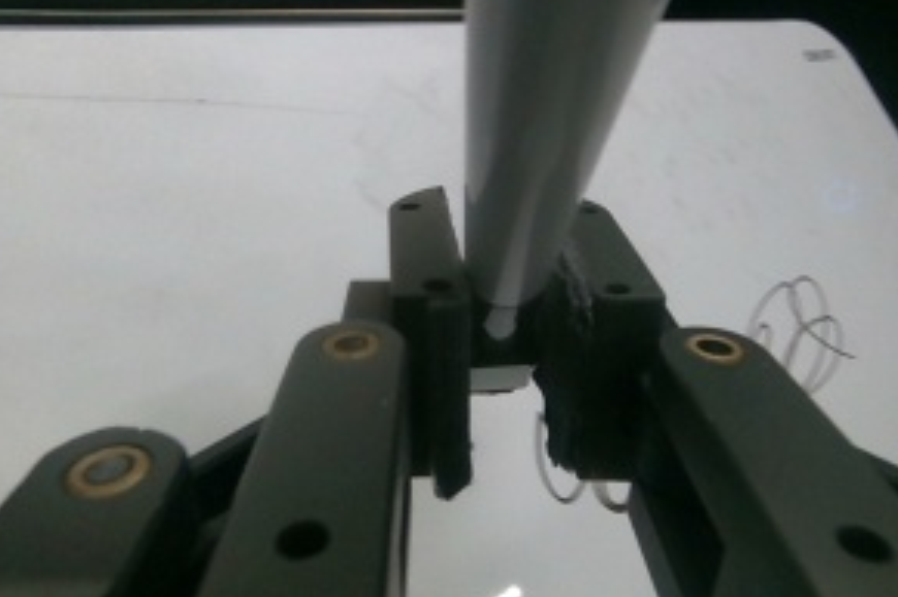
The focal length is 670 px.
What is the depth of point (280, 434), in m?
0.064
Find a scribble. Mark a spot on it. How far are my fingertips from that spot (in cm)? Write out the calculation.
Where the fingertips would meet: at (479, 283), depth ≈ 10.8 cm
Scribble: at (812, 326), depth ≈ 22.8 cm
Forward = object depth - fingertip depth = 22.8 - 10.8 = 12.0 cm
Right of the fingertips ≈ 11.9 cm
Down from the fingertips ≈ 0.9 cm
Straight-line distance = sqrt(forward^2 + right^2 + down^2) = sqrt(12.0^2 + 11.9^2 + 0.9^2) = 16.9 cm
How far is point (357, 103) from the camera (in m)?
0.171
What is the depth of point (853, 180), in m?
0.281
